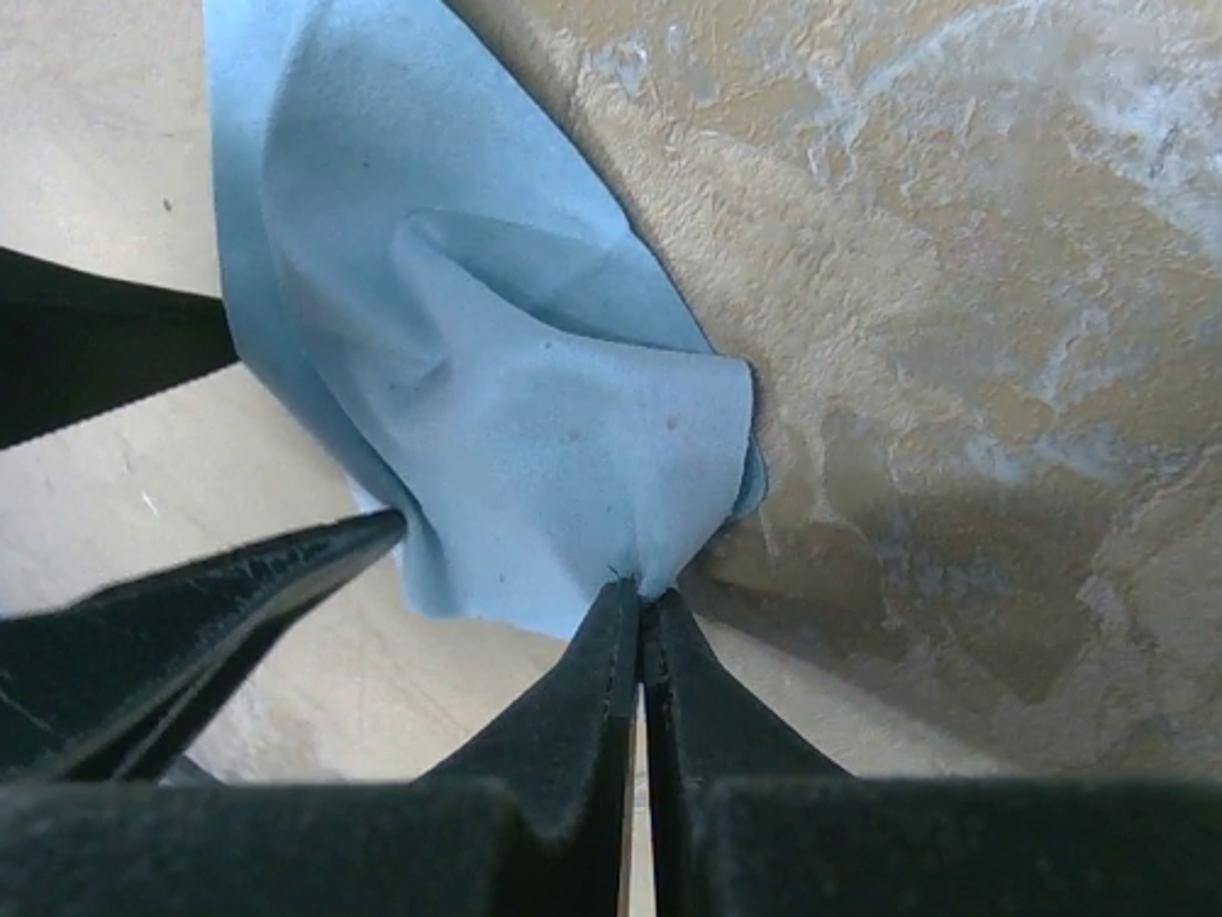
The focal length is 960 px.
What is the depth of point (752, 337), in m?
0.124
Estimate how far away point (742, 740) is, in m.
0.086
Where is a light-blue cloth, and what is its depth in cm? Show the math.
Position in the image: (462, 349)
Endpoints: (203, 10), (662, 592)
Size in the image = √((662 - 203)² + (592 - 10)²) = 741 px
True size ≈ 11.7 cm
Depth = focal length · true size / size in the image = 960 · 11.7 / 741 = 15.2 cm
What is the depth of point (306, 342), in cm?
17.1
